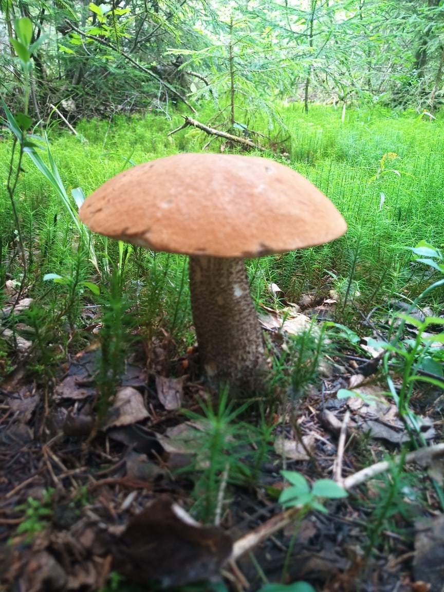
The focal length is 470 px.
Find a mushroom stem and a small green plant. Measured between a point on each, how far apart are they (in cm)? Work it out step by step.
Mushroom stem: at (226, 322), depth ≈ 28.7 cm
Small green plant: at (112, 342), depth ≈ 26.8 cm
Difference across the image ≈ 6.6 cm
Depth difference = 28.7 − 26.8 = 1.9 cm
Distance = √(difference across the image² + depth difference²) = √(6.6² + 1.9²) = 6.9 cm
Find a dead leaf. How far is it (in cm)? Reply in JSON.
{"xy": [170, 547], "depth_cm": 19.3}
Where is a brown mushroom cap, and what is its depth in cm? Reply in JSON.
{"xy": [214, 207], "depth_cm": 21.8}
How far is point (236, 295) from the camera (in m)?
0.29
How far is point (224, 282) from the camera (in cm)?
28.1
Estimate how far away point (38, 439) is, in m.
0.26
